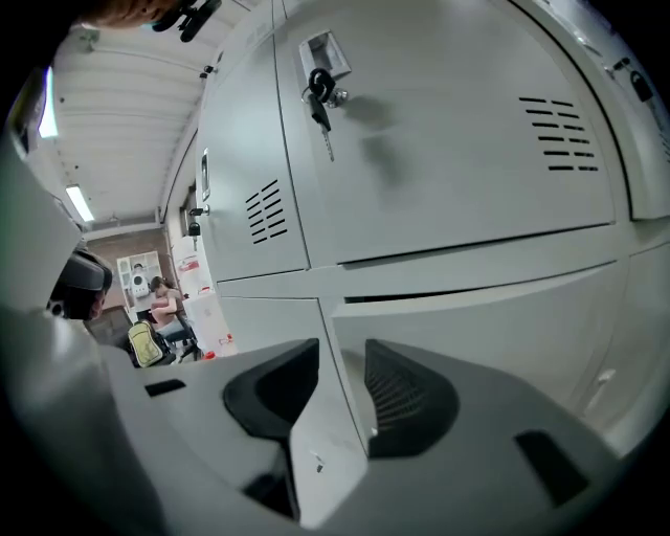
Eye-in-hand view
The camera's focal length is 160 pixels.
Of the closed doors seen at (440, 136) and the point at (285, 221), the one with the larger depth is the point at (285, 221).
